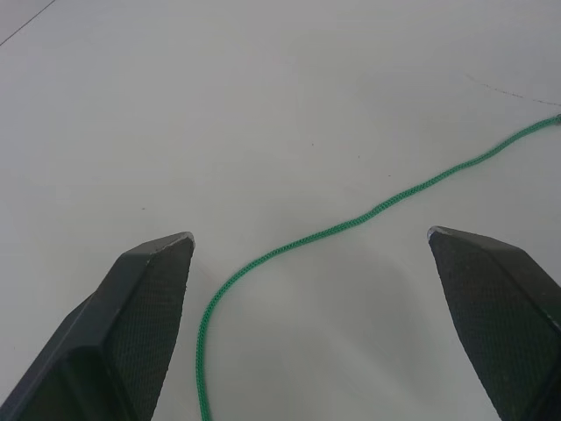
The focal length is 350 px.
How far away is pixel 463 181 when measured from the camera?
0.455 feet

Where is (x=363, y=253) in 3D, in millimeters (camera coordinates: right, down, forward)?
(31, 17, 130)

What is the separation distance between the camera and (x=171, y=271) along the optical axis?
82 mm

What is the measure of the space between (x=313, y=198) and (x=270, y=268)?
0.109 ft

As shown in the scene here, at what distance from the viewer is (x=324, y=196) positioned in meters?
0.14

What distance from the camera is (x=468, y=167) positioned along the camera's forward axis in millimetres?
141

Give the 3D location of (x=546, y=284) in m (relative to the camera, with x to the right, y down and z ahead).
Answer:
(0.050, 0.014, 0.064)

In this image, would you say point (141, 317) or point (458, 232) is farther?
point (458, 232)

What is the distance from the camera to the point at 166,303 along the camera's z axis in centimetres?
7.9

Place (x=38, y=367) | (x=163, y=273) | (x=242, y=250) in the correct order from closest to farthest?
(x=38, y=367) < (x=163, y=273) < (x=242, y=250)

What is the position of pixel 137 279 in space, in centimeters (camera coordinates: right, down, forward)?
(-2.8, 1.4, 6.6)

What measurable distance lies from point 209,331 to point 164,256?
5.7cm

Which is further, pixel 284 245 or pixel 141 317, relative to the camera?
pixel 284 245

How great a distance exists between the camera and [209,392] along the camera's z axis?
0.11 meters

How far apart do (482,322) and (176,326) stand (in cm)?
7.1

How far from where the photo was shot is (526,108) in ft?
0.48

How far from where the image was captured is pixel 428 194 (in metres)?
0.14

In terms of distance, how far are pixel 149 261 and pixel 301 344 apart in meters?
0.07

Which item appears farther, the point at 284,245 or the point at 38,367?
the point at 284,245

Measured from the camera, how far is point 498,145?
0.469 feet

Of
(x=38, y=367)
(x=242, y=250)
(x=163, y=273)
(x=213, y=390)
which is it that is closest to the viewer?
(x=38, y=367)

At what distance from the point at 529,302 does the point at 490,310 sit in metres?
0.01
